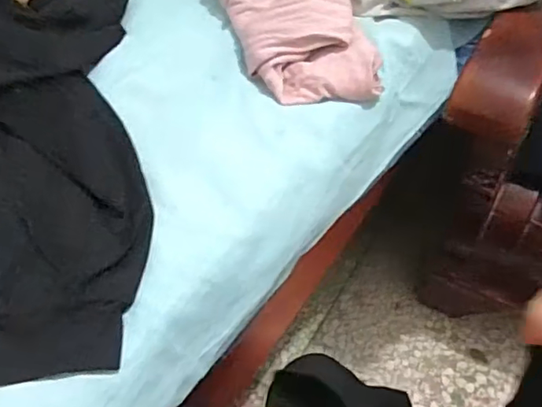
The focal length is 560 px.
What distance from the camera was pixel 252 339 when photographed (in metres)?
0.80

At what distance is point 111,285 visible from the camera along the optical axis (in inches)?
20.03

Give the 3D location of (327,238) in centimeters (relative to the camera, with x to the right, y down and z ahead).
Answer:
(8.9, 5.4, 85.9)

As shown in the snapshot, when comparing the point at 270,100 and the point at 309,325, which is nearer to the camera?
the point at 270,100

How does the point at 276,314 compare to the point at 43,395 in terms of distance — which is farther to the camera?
the point at 276,314

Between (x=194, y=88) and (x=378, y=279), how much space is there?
63.0 centimetres

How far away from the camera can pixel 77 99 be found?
64.8cm

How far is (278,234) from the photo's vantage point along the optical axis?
1.910 ft

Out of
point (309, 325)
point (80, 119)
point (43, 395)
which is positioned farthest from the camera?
point (309, 325)

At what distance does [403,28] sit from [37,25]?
46.3 cm

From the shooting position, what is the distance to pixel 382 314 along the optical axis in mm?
1076

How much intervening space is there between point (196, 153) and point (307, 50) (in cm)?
18.1

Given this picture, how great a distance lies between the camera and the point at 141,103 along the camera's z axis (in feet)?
2.15

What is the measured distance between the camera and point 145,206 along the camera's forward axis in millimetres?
557

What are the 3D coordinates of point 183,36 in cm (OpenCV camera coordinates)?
(-11.3, -21.9, 73.8)

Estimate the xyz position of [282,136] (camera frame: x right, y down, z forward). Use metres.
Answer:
(0.013, -0.074, 0.617)

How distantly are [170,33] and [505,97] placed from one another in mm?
432

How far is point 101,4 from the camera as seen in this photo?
0.78m

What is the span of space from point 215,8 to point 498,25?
1.277 feet

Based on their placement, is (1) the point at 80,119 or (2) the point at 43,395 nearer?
(2) the point at 43,395

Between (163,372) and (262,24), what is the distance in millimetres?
409

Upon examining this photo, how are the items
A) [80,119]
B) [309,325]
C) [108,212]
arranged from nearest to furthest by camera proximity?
[108,212] < [80,119] < [309,325]

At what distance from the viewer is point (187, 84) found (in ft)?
2.21
